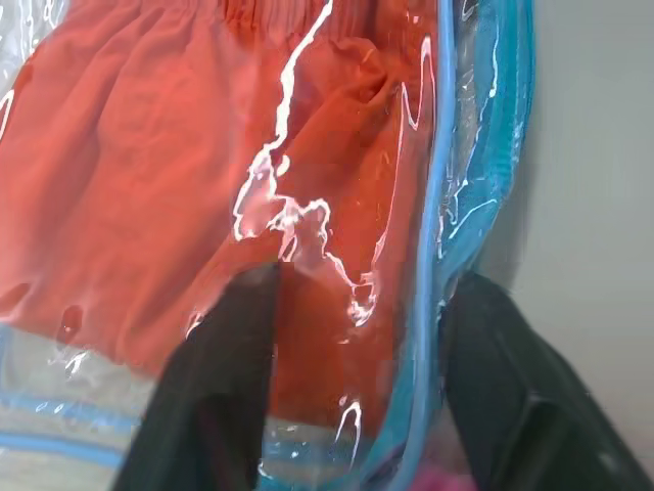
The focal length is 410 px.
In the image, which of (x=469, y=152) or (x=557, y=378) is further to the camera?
(x=469, y=152)

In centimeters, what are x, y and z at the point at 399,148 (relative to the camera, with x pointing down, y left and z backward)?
(-2.6, -1.9, -10.5)

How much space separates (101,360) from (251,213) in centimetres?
6.9

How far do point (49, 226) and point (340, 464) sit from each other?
11.9 cm

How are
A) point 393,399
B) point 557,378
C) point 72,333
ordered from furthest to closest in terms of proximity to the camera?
point 72,333 → point 393,399 → point 557,378

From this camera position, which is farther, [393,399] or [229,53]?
[229,53]

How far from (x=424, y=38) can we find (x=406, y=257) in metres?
0.062

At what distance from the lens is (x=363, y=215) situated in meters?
0.104

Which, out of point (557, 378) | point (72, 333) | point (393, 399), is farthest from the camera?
point (72, 333)

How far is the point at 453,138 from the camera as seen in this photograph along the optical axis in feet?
0.334

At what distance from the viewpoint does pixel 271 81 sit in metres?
0.120

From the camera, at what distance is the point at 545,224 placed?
0.347 feet

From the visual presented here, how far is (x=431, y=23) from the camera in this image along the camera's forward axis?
0.112m

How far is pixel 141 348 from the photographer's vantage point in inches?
4.40

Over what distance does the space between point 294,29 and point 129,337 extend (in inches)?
4.06

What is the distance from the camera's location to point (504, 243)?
0.101 m

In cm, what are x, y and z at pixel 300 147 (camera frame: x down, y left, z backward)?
(-2.7, 0.7, -10.9)

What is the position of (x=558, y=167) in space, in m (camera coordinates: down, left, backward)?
(-0.022, -0.062, -0.108)

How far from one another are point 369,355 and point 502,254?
4.2 centimetres

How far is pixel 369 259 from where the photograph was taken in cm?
9.9

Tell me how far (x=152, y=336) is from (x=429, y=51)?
0.357 ft

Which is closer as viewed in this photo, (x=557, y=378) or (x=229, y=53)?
(x=557, y=378)

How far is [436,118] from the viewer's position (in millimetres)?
103
